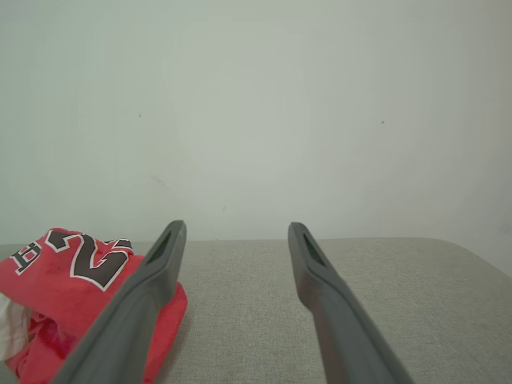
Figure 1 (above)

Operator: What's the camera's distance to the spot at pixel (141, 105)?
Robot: Seen from the camera, the spot at pixel (141, 105) lies at a depth of 24.2in.
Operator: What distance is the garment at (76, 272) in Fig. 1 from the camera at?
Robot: The garment at (76, 272) in Fig. 1 is at a depth of 7.9in.
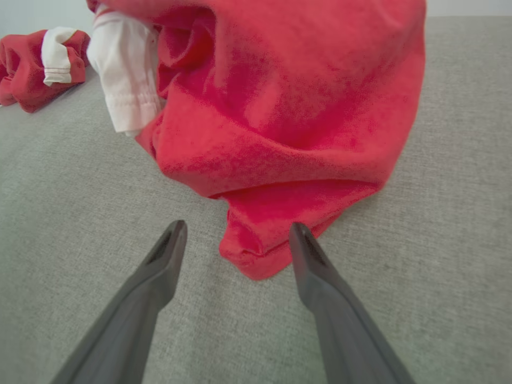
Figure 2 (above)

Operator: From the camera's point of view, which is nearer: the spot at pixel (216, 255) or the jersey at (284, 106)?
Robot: Of the jersey at (284, 106) and the spot at pixel (216, 255), the one nearer the lens is the jersey at (284, 106).
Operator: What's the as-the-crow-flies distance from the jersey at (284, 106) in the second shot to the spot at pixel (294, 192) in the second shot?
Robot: The distance from the jersey at (284, 106) in the second shot to the spot at pixel (294, 192) in the second shot is 1.5in.
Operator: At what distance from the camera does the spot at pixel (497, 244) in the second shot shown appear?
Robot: Seen from the camera, the spot at pixel (497, 244) in the second shot shown lies at a depth of 4.0in.
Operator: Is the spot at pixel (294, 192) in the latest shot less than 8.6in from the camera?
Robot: yes
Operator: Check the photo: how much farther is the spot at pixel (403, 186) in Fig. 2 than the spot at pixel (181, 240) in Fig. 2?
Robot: The difference in camera distance, the spot at pixel (403, 186) in Fig. 2 minus the spot at pixel (181, 240) in Fig. 2, is 1.0in.
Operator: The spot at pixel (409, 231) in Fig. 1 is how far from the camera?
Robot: Relative to the camera, the spot at pixel (409, 231) in Fig. 1 sits at a depth of 26.1in.
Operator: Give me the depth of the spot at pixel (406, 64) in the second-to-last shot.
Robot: From the lens, the spot at pixel (406, 64) in the second-to-last shot is about 22.6in away.
